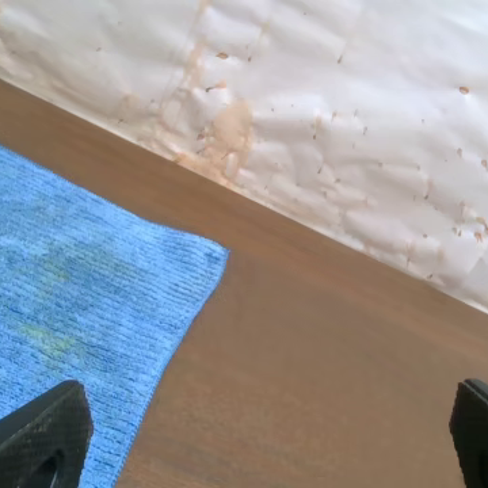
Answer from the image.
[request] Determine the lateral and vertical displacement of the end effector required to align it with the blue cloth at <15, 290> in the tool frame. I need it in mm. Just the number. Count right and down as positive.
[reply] [-190, 95]
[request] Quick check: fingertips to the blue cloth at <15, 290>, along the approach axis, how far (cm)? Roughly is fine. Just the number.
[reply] 18
